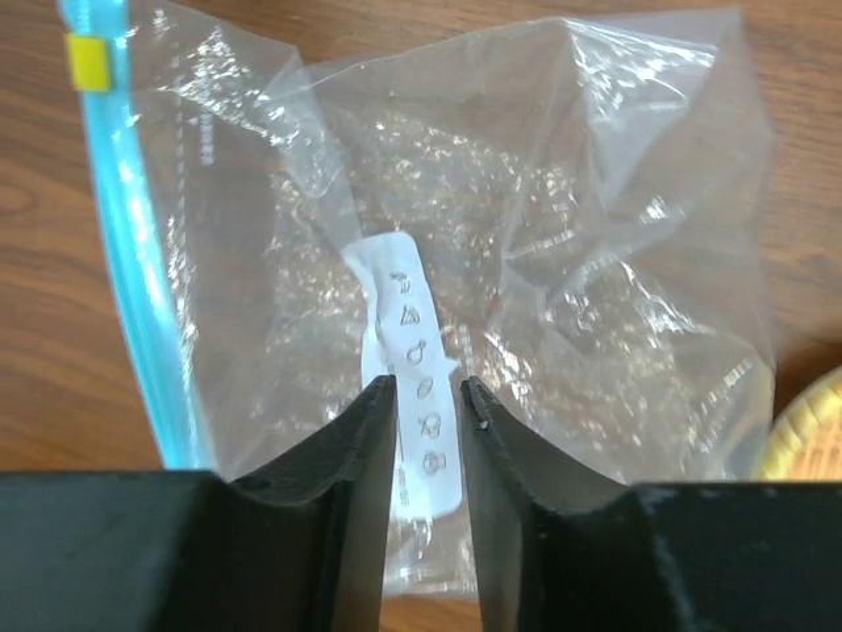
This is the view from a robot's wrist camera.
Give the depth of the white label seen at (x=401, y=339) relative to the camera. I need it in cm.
22.7
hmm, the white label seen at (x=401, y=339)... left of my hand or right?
left
